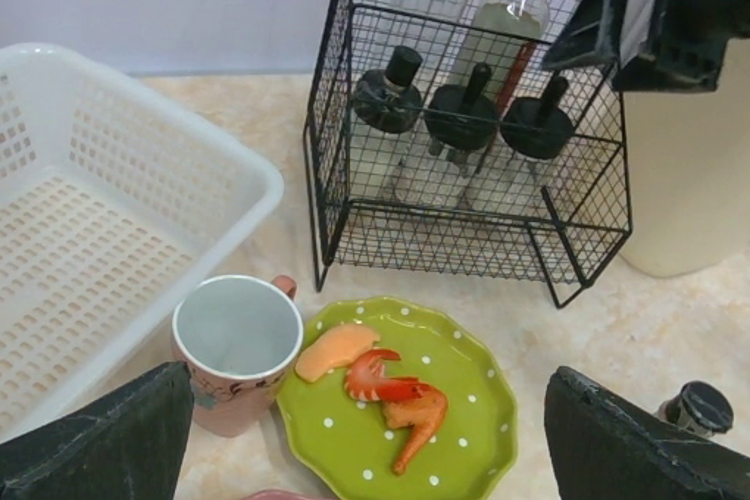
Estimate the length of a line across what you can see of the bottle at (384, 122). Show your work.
Physical size ≈ 5.4 cm
Edges: (352, 122), (415, 122)
Size in pixels = 415 − 352 = 63 px
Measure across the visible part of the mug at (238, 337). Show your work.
Physical size ≈ 11.3 cm
Edges: (238, 275), (238, 434)
Size in pixels = 434 − 275 = 159 px
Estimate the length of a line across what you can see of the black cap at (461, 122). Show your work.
Physical size ≈ 6.0 cm
Edges: (456, 83), (465, 150)
Size in pixels = √((465 − 456)² + (150 − 83)²) = 68 px
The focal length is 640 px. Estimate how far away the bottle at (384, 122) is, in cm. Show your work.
Distance = focal length × physical size ÷ size in pixels = 640 × 5.4 ÷ 63 = 54.9 cm
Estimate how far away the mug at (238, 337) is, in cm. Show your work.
Distance = focal length × physical size ÷ size in pixels = 640 × 11.3 ÷ 159 = 45.5 cm
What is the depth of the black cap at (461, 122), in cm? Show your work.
Distance = focal length × physical size ÷ size in pixels = 640 × 6.0 ÷ 68 = 56.5 cm
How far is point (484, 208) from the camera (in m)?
0.629
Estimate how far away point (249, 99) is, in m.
0.726
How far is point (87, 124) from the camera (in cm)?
54.2
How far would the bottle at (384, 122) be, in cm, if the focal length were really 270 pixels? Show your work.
Distance = focal length × physical size ÷ size in pixels = 270 × 5.4 ÷ 63 = 23.1 cm
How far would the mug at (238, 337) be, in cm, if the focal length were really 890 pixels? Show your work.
Distance = focal length × physical size ÷ size in pixels = 890 × 11.3 ÷ 159 = 63.3 cm
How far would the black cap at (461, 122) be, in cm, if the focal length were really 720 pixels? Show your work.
Distance = focal length × physical size ÷ size in pixels = 720 × 6.0 ÷ 68 = 63.5 cm
